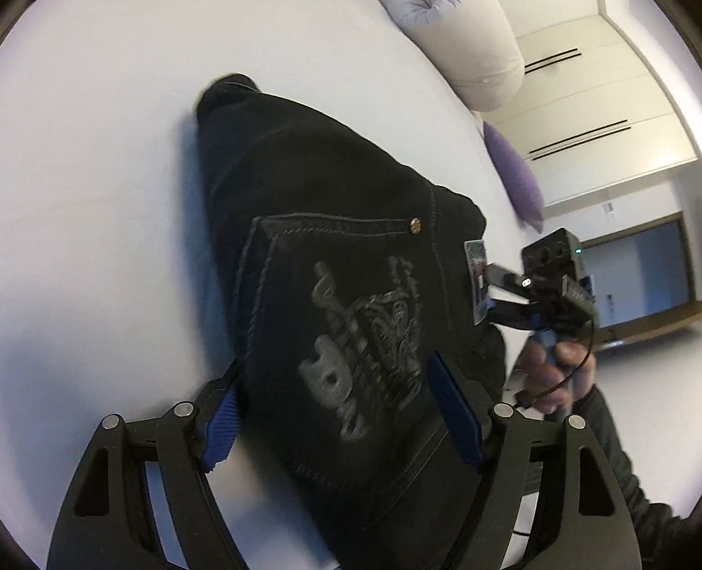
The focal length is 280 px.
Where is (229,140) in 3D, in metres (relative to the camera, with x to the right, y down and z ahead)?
(-0.054, -0.064, 0.104)

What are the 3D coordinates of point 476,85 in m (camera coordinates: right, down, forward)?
(0.510, -0.800, 0.831)

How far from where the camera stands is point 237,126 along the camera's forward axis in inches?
4.16

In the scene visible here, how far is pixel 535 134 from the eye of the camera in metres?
1.646

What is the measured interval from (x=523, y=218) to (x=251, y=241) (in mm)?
1028

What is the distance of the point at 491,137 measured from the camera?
79.4cm

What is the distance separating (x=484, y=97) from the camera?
2.927 feet

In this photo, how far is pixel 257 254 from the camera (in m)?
0.093

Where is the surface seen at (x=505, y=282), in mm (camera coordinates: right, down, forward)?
(140, -2, 228)

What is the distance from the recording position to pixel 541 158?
1.682m

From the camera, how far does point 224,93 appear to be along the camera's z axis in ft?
0.358

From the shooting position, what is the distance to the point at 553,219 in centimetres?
185.5

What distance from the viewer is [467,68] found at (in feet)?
2.462
